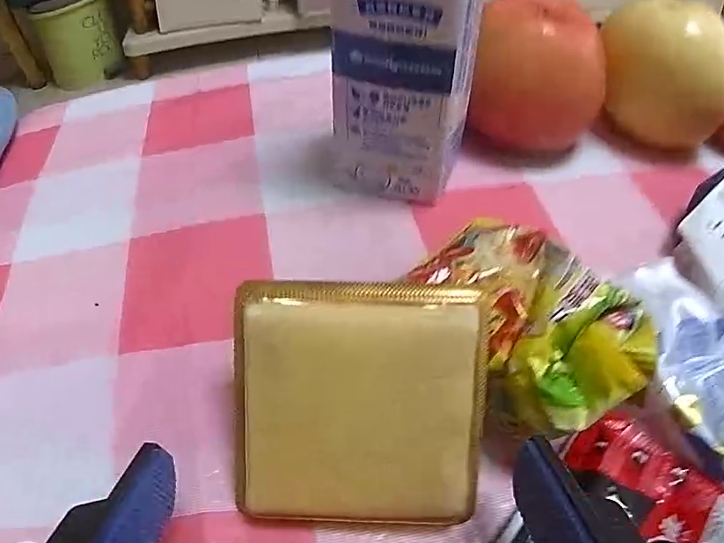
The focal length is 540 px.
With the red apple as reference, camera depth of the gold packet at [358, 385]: closer.
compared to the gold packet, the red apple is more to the right in this shot.
